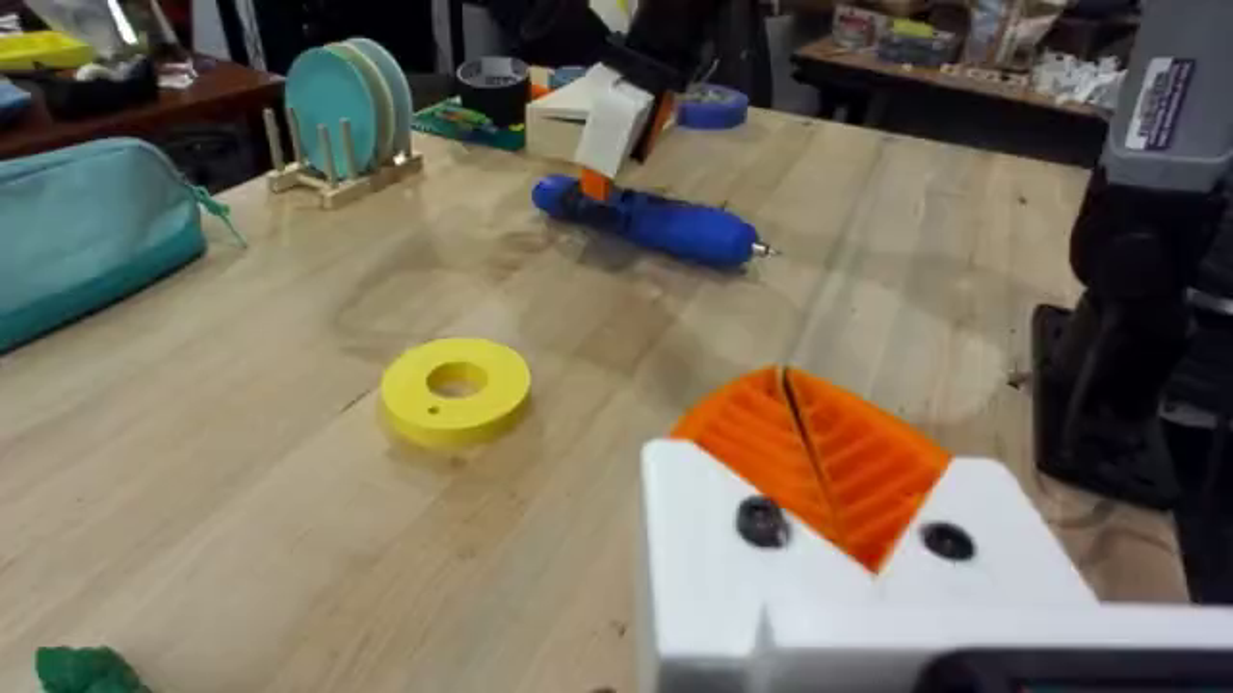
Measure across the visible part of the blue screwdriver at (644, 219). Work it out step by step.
Physical span ≈ 22.4 cm
Endpoints: (532, 191), (777, 253)
Apparent span = sqrt((777 - 532)^2 + (253 - 191)^2) = 253 px
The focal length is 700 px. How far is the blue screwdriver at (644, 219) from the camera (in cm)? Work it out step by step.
Depth = focal length * physical span / apparent span = 700 * 22.4 / 253 = 62.0 cm
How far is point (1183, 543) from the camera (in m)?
0.380
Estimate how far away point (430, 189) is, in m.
0.685
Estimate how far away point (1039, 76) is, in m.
1.437
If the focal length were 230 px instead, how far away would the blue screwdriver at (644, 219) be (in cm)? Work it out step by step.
Depth = focal length * physical span / apparent span = 230 * 22.4 / 253 = 20.4 cm
